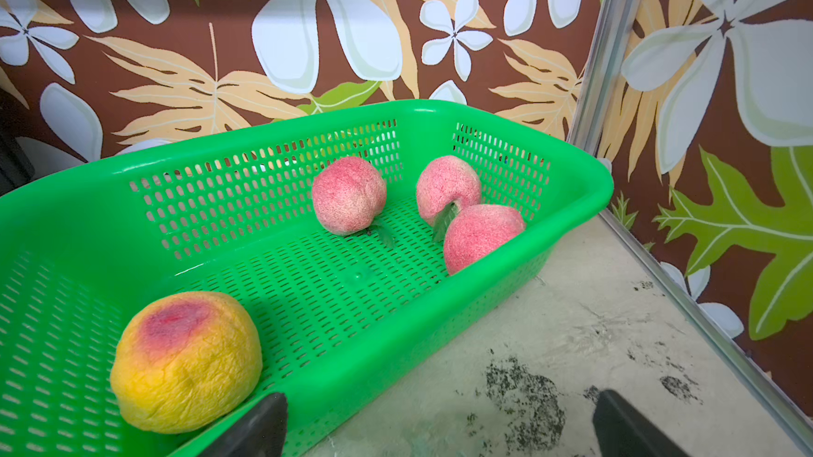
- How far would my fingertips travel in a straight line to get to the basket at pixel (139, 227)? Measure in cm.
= 29.8
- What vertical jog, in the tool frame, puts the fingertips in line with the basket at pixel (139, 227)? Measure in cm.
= 2.3 down
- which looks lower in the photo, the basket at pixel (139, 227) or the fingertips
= the fingertips
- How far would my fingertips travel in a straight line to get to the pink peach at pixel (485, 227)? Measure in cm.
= 15.2
